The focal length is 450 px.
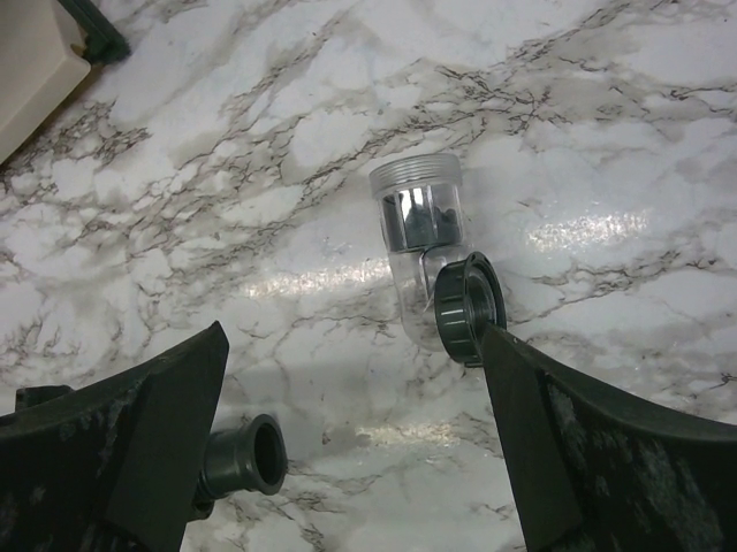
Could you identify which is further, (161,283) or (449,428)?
(161,283)

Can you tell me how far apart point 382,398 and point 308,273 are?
108mm

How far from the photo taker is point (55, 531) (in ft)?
0.234

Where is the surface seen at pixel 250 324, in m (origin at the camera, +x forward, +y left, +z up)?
(0.360, 0.096, -0.037)

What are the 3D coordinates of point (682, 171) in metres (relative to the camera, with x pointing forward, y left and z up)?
(0.264, -0.184, 0.063)

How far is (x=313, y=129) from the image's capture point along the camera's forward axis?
0.345 m

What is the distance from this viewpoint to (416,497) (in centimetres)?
31.2

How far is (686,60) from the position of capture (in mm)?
265

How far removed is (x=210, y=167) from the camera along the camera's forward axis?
0.376m

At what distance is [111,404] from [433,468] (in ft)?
0.865

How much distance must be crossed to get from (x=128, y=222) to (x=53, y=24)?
18.1cm

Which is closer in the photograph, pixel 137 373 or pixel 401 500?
pixel 137 373

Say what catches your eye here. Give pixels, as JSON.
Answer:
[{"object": "clear plastic pipe fitting", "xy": [420, 230]}, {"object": "black ring nut", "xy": [466, 308]}]

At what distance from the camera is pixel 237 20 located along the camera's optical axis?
37.1cm

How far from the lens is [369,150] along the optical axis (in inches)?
12.98

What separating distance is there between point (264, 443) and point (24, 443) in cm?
28.4

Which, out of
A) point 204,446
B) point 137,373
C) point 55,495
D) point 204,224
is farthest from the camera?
point 204,224

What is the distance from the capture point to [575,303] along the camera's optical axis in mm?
282
